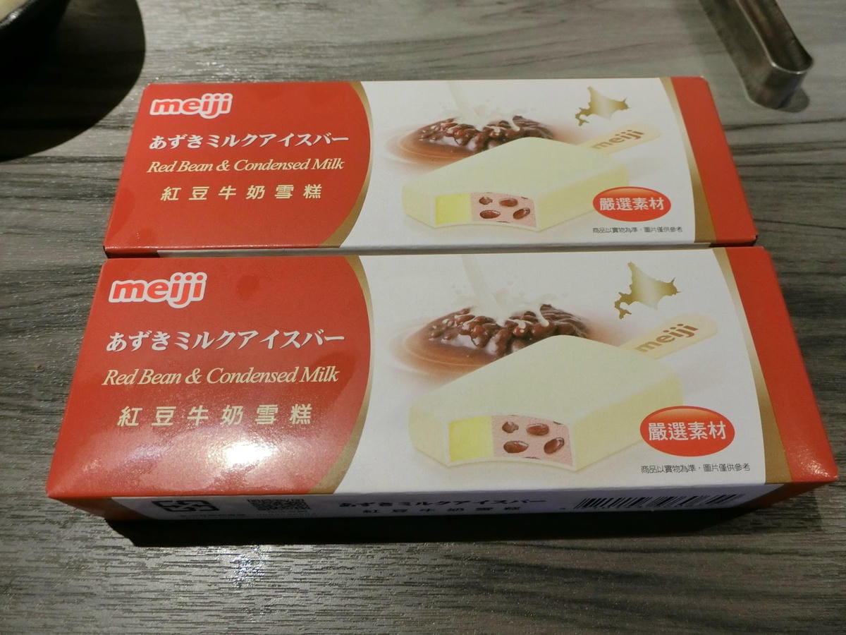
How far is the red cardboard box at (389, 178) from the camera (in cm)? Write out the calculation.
Endpoints: (119, 178), (736, 166)
Actual span ≈ 17.1 cm
Apparent span = √((736 - 119)² + (178 - 166)²) = 617 px
Focal length ≈ 610 px
Depth = focal length × actual span / apparent span = 610 × 17.1 / 617 = 16.9 cm
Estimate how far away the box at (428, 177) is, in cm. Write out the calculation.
Endpoints: (122, 169), (734, 160)
Actual span ≈ 16.9 cm
Apparent span = √((734 - 122)² + (169 - 160)²) = 612 px
Depth = focal length × actual span / apparent span = 610 × 16.9 / 612 = 16.8 cm
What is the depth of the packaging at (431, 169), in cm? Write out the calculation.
Endpoints: (120, 173), (734, 165)
Actual span ≈ 17.0 cm
Apparent span = √((734 - 120)² + (173 - 165)²) = 614 px
Depth = focal length × actual span / apparent span = 610 × 17.0 / 614 = 16.9 cm
